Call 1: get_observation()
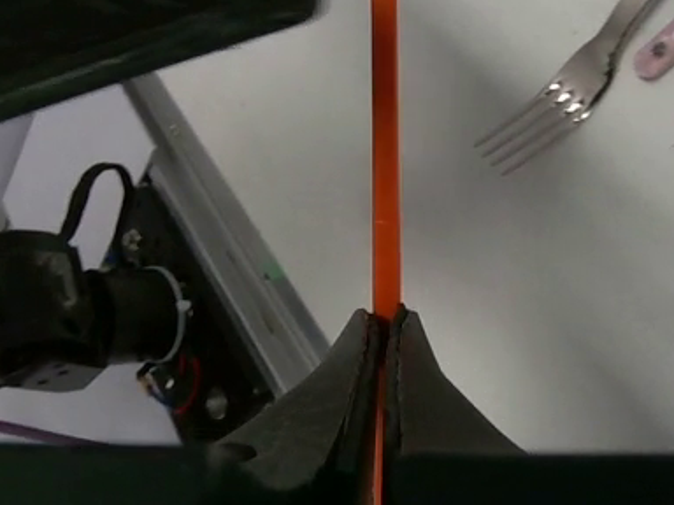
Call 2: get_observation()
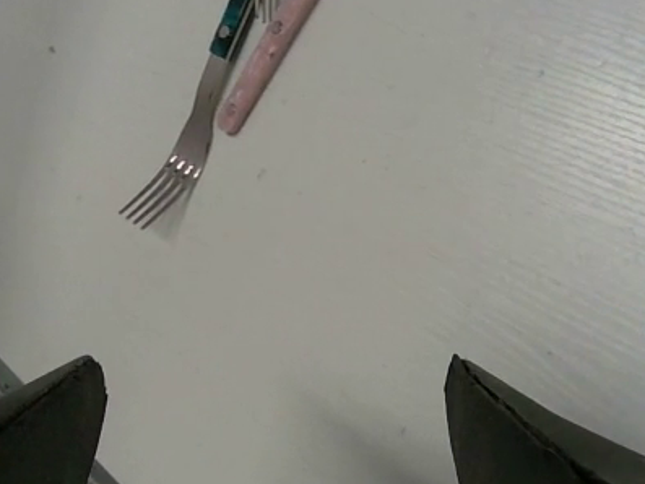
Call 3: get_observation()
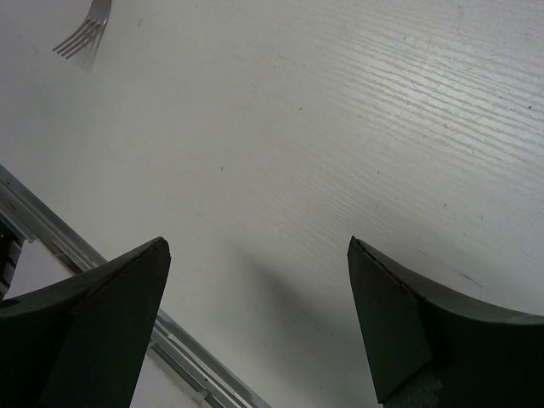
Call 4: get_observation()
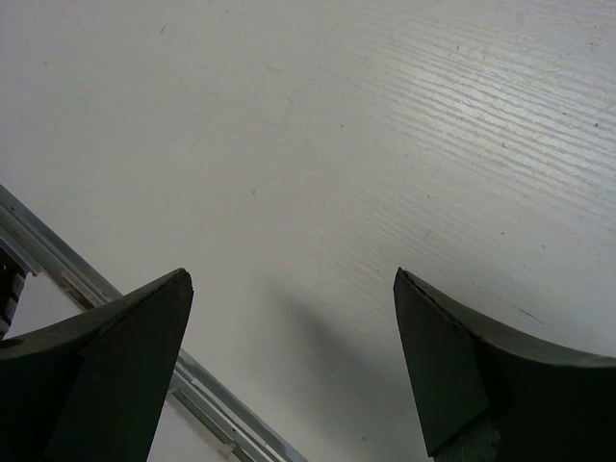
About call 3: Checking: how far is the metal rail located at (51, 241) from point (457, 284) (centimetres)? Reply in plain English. distance from the metal rail located at (51, 241) to point (457, 284) is roughly 36.8 centimetres
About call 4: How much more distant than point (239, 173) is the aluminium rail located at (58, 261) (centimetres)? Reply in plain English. How much farther the aluminium rail located at (58, 261) is than point (239, 173) from the camera: 9.3 centimetres.
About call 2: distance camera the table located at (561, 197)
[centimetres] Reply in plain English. The table located at (561, 197) lies at roughly 25.1 centimetres from the camera.
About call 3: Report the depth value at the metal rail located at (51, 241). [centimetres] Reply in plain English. The metal rail located at (51, 241) is at a depth of 34.2 centimetres.
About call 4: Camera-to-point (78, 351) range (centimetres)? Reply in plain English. The z-distance from the camera to point (78, 351) is 7.6 centimetres.
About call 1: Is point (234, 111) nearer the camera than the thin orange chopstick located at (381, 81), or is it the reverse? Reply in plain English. Of point (234, 111) and the thin orange chopstick located at (381, 81), the camera is closer to the thin orange chopstick located at (381, 81).
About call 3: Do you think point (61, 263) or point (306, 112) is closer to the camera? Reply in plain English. From the camera's viewpoint, the closer of point (61, 263) and point (306, 112) is point (306, 112).
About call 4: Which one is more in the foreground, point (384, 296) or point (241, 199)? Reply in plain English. Of point (384, 296) and point (241, 199), the camera is closer to point (384, 296).
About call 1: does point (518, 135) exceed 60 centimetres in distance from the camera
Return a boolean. false
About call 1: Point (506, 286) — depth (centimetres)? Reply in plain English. From the lens, point (506, 286) is about 30.7 centimetres away.
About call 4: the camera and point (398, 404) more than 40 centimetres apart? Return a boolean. false
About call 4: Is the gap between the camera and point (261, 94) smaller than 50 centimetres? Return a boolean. true
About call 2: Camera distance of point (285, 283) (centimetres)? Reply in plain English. Point (285, 283) appears at a camera distance of 31.4 centimetres.
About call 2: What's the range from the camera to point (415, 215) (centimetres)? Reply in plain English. The distance from the camera to point (415, 215) is 28.2 centimetres.
